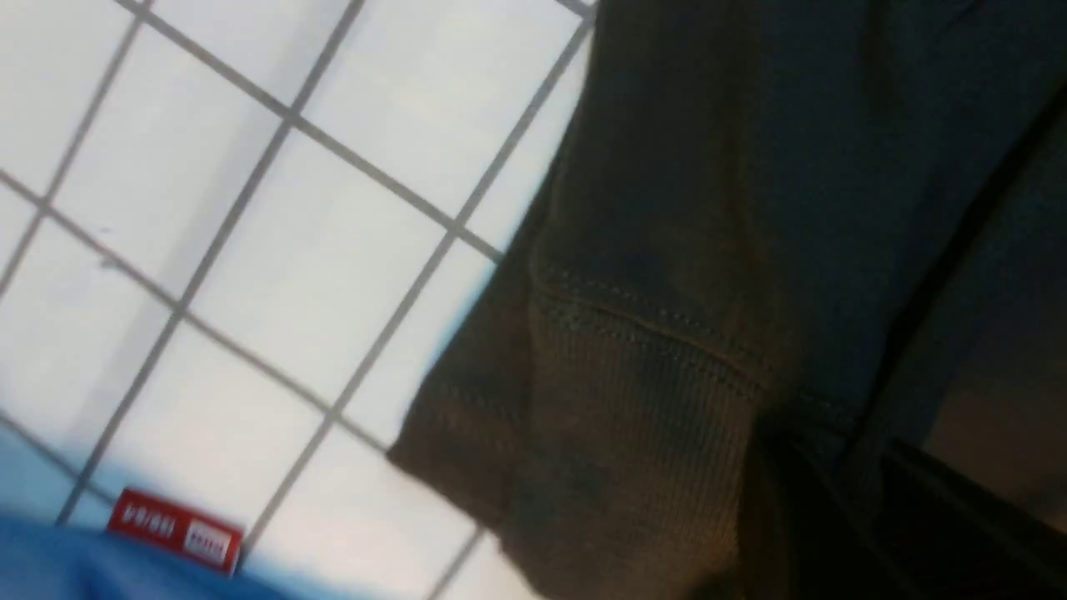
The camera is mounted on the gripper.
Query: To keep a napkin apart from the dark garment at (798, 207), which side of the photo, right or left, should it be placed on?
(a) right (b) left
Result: b
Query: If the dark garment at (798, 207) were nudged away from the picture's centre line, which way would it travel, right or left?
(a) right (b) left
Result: a
